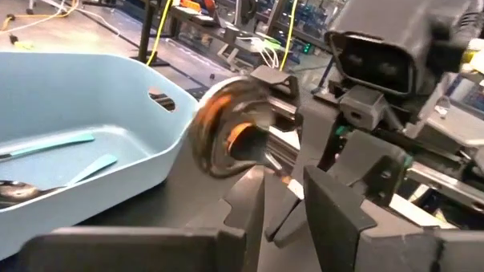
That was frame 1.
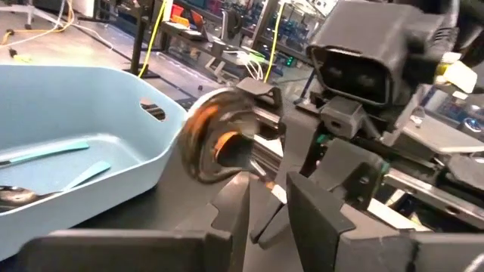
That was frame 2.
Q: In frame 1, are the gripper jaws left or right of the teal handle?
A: Right.
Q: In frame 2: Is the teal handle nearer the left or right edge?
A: Left.
